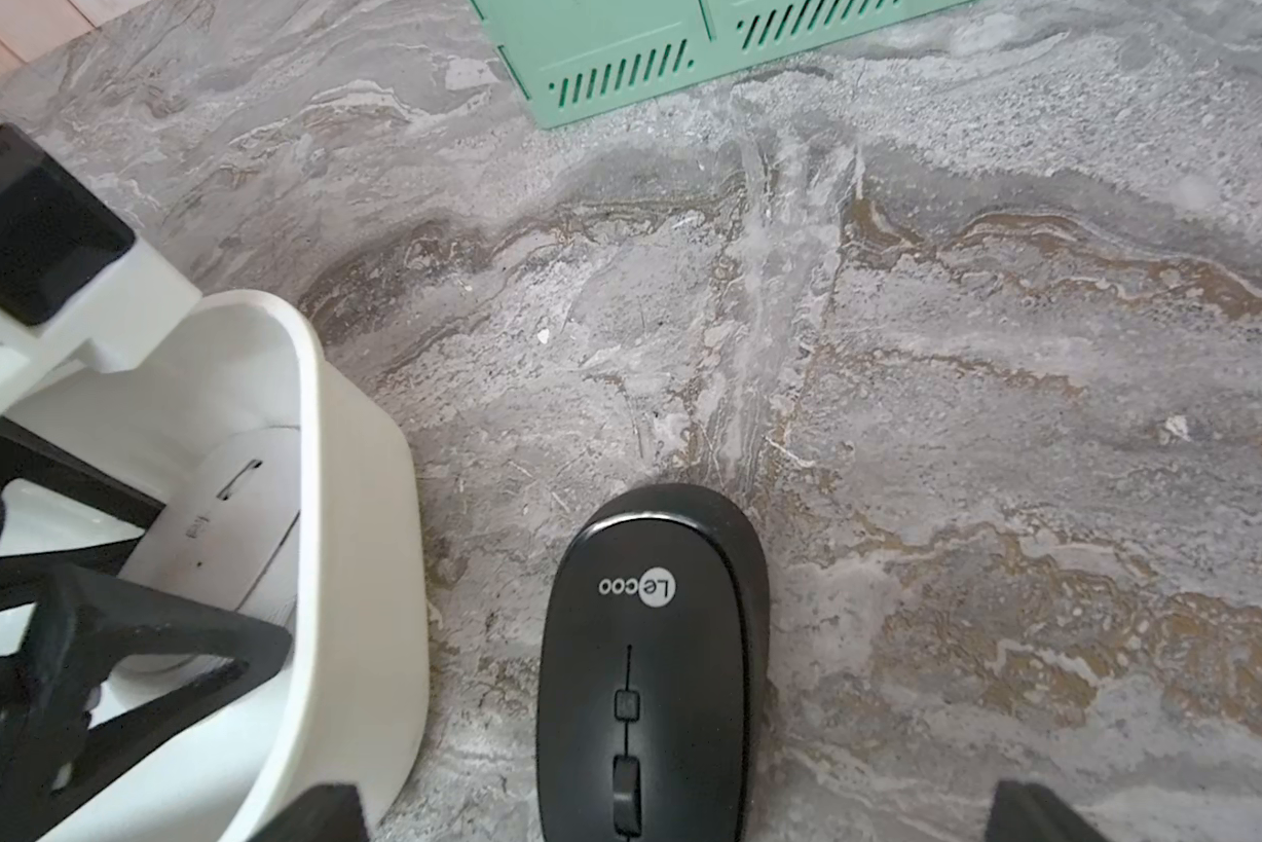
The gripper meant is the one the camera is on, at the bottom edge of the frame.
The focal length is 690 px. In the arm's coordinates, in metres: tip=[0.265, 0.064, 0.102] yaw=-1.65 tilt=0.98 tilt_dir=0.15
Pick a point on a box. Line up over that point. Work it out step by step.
Box: pixel (364, 566)
Where the gripper would land: (805, 816)
Error right in the image ≈ -0.106 m
Error up in the image ≈ 0.056 m
Image right, in the arm's axes = (cos(yaw), sin(yaw)) = (cos(-1.65), sin(-1.65)) = (-0.079, -0.997)
Image up, in the arm's axes = (-sin(yaw), cos(yaw)) = (0.997, -0.079)
Move = error right × image right + error up × image up = -0.106 × (-0.079, -0.997) + 0.056 × (0.997, -0.079) = (0.064, 0.101) m
Goal = tip + move = (0.265, 0.064) + (0.064, 0.101) = (0.329, 0.165) m
Distance to move = √(0.064² + 0.101²) = 0.120 m
Lined up already (within 0.02 m)? 0.120 ≥ 0.02, so no
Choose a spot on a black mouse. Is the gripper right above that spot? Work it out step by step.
Black mouse: pixel (652, 693)
Where the gripper would land: (805, 816)
Error right in the image ≈ -0.030 m
Error up in the image ≈ 0.026 m
Image right, in the arm's axes = (cos(yaw), sin(yaw)) = (cos(-1.65), sin(-1.65)) = (-0.079, -0.997)
Image up, in the arm's axes = (-sin(yaw), cos(yaw)) = (0.997, -0.079)
Move = error right × image right + error up × image up = -0.030 × (-0.079, -0.997) + 0.026 × (0.997, -0.079) = (0.028, 0.028) m
Goal = tip + move = (0.265, 0.064) + (0.028, 0.028) = (0.293, 0.092) m
Distance to move = √(0.028² + 0.028²) = 0.040 m
Lined up (within 0.02 m)? 0.040 ≥ 0.02, so no
